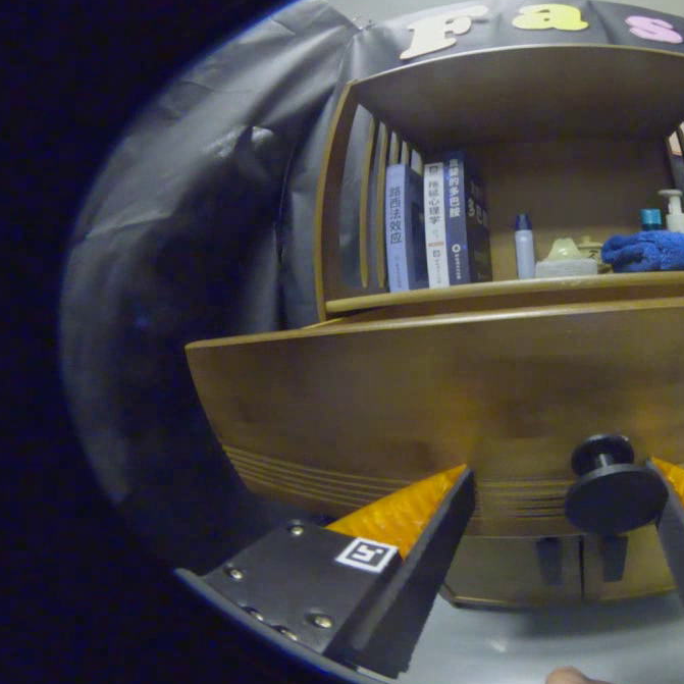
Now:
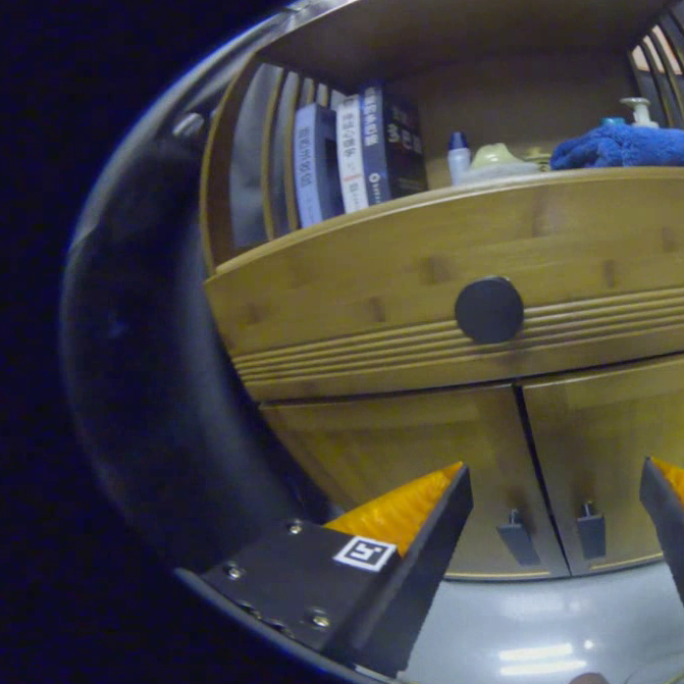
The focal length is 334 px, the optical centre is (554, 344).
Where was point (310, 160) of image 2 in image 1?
[400, 220]
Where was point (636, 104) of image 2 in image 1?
[671, 196]
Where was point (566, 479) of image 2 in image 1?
hidden
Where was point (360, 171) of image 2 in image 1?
[443, 240]
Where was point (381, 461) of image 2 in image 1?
hidden
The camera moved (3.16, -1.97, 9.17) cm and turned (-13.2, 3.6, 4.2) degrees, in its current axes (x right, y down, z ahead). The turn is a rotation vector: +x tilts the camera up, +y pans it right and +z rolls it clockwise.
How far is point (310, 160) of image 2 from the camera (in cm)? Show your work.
Match in image 1: (400, 220)
Lens distortion: too large to triangulate
Depth ≈ 27.1 cm
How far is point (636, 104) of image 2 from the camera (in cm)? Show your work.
Match in image 1: (671, 196)
Lens distortion: too large to triangulate
Depth ≈ 36.8 cm
